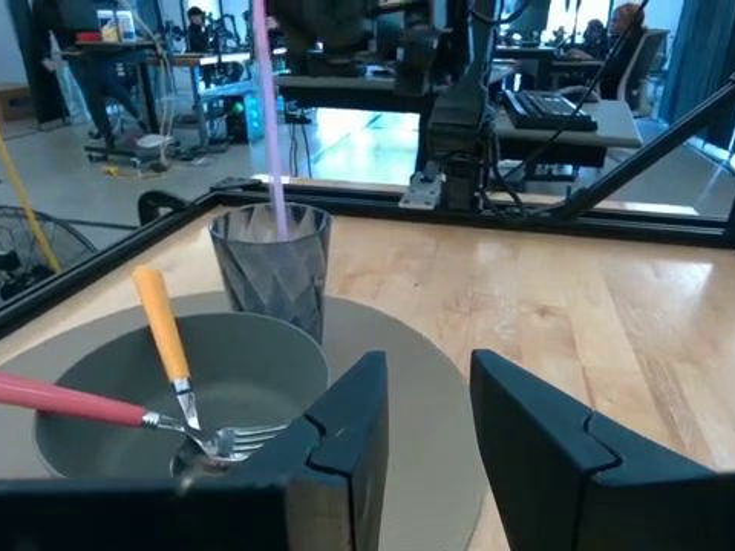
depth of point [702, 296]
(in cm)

The depth is 53.8 centimetres.

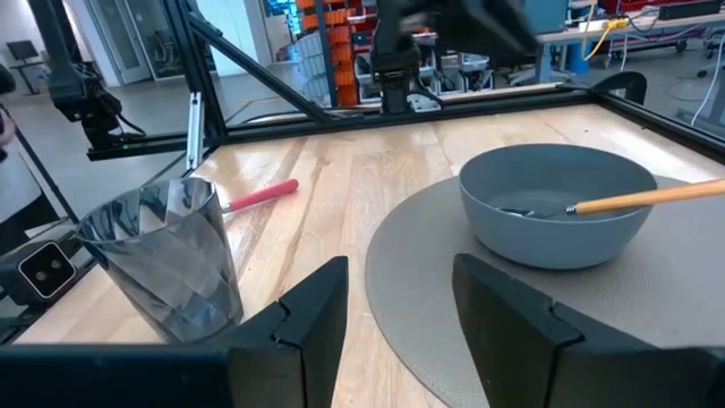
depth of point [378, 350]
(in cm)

The depth is 26.3 centimetres.

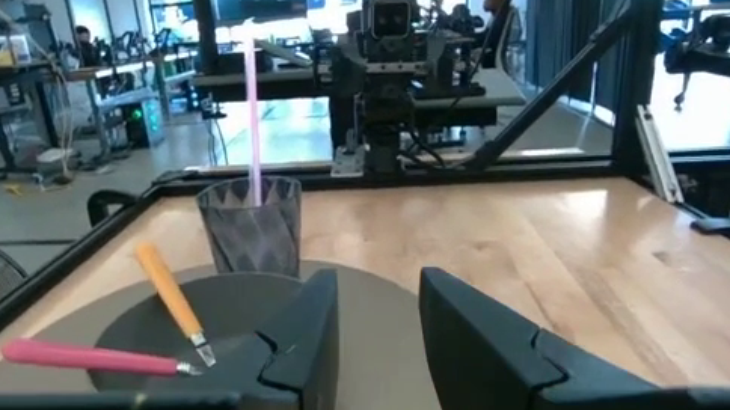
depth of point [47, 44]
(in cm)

The depth is 391.5 centimetres.

